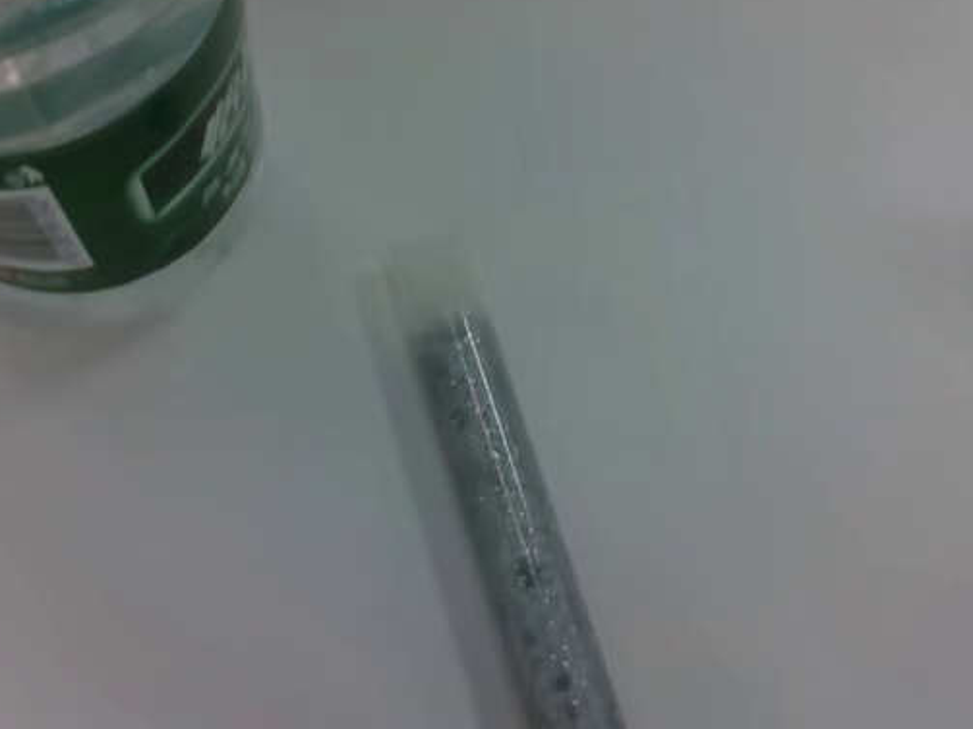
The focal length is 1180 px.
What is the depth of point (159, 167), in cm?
15.8
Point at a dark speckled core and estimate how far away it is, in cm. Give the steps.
Location: (561, 681)
Opposite edges: (473, 544), (554, 517)
Size in pixels = √((554 − 473)² + (544 − 517)²) = 85 px
Physical size ≈ 1.4 cm
Depth = focal length × physical size ÷ size in pixels = 1180 × 1.4 ÷ 85 = 19.4 cm
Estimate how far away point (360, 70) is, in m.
0.229
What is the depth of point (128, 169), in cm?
15.3
